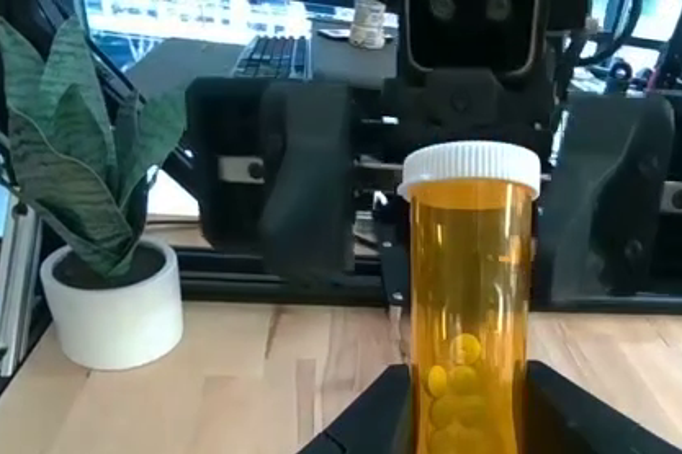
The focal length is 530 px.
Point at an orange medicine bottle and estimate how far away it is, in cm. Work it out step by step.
Position in the image: (470, 178)
Opposite edges: (412, 316), (525, 322)
Size in the image = sqrt((525 - 412)**2 + (322 - 316)**2) = 113 px
Real size ~ 2.1 cm
Depth = focal length * real size / size in the image = 530 * 2.1 / 113 = 9.8 cm
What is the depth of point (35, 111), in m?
0.371
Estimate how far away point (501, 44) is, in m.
0.175
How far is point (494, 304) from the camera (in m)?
0.097
